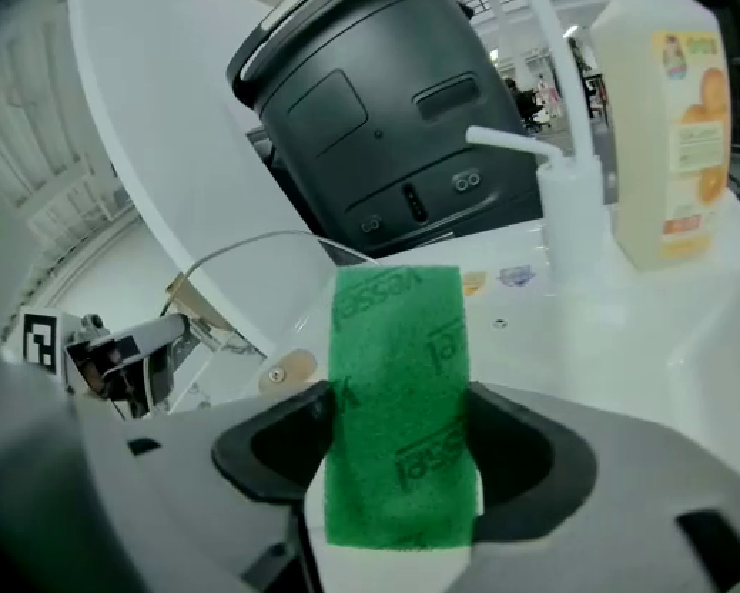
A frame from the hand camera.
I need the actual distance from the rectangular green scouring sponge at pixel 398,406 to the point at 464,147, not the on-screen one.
About 418 millimetres.

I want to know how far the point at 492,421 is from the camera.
About 76 millimetres.

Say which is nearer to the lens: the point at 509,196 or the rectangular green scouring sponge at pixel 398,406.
The rectangular green scouring sponge at pixel 398,406.

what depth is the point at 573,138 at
About 97 millimetres.

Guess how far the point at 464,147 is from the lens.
About 314 millimetres.

